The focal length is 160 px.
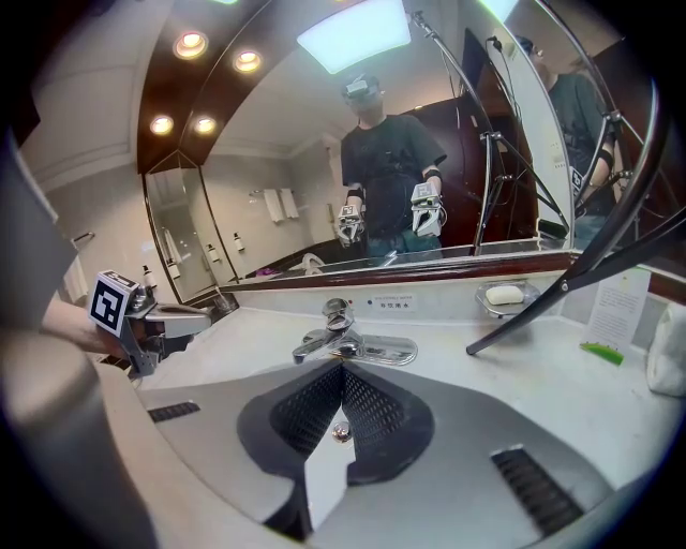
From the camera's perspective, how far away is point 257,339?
1.480 ft

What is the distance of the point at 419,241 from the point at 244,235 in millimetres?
1454

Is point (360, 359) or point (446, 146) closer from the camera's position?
point (360, 359)

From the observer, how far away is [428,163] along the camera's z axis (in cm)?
60.6

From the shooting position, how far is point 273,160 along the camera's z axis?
1600mm

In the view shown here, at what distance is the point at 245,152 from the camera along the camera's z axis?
1.32 m

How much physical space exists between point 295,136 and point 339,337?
2.19 m

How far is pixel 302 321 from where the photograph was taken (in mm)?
487

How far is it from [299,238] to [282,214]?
14.05 inches

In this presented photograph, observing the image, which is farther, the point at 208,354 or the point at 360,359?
the point at 208,354

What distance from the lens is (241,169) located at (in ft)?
4.28

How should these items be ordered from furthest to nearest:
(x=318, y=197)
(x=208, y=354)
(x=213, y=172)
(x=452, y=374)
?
1. (x=318, y=197)
2. (x=213, y=172)
3. (x=208, y=354)
4. (x=452, y=374)

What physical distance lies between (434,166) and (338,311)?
0.78 metres

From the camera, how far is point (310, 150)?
1633 mm

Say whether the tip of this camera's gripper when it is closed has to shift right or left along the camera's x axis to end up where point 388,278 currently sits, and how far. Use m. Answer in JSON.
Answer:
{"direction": "right", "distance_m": 0.096}

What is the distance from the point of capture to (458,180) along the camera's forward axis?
0.76 m

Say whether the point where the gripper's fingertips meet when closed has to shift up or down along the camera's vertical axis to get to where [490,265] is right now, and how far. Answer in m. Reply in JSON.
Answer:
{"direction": "up", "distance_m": 0.073}

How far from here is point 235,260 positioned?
4.215ft

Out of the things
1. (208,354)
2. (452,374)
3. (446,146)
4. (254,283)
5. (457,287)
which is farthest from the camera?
(446,146)

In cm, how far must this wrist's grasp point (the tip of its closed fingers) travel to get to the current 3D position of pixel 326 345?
14.5

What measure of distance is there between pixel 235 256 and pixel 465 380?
162.6 cm

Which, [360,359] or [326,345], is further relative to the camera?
[360,359]

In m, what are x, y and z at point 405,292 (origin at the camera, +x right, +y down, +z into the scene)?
(0.125, 0.031, 0.317)

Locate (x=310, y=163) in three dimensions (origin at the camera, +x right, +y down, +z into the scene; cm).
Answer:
(-40.9, -136.7, 169.9)

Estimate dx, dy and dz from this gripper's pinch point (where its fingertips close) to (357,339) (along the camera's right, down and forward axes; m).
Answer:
(0.033, 0.068, 0.196)

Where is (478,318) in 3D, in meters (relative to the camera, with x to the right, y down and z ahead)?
(0.262, 0.082, 0.258)

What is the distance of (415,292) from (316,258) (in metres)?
1.56
